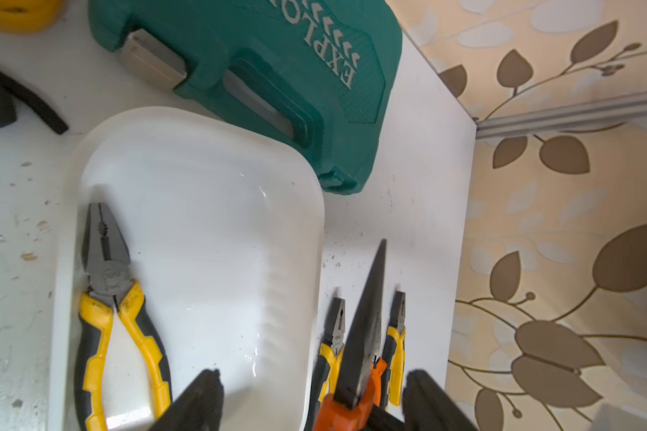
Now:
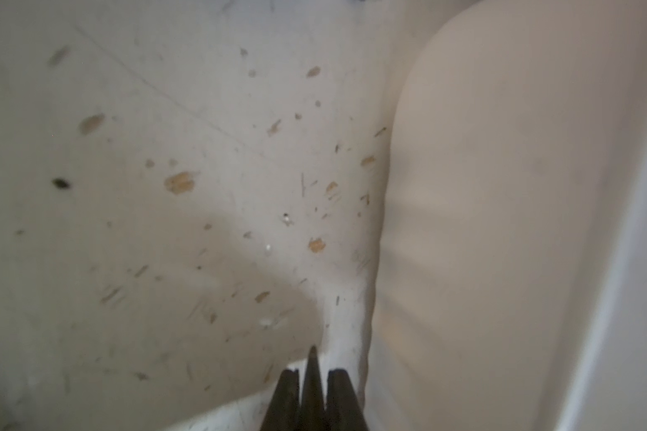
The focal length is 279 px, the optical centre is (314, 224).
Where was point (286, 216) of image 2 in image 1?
out of view
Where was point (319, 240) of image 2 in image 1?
[29, 253]
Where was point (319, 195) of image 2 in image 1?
[29, 227]
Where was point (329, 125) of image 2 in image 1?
[38, 190]
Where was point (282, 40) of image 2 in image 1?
[0, 148]
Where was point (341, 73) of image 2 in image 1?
[47, 165]
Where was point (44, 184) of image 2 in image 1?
out of view
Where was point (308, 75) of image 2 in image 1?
[20, 165]
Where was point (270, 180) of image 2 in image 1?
out of view
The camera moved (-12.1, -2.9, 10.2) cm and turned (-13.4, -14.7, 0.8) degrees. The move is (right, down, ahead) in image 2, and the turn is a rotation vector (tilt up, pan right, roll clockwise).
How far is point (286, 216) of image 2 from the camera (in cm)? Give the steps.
In image 1: out of view, so can't triangulate
Depth ≈ 8.6 cm
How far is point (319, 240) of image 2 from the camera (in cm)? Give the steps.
In image 1: (29, 253)
Lens distortion: small
With the camera's turn undone = (29, 253) rotated by (13.4, 14.7, -0.8) degrees = (147, 191)
Shift in x = 147 - 319 = -172 px
Pixels from centre = 147 - 314 = -167 px
Depth = (focal length * move right - pixels from centre * move ahead) / shift = (279 * (-12.1) - (-167) * 10.2) / (-172) = (-3375.9 - (-1703.4)) / (-172) = -1672.5 / (-172) = 9.7 cm
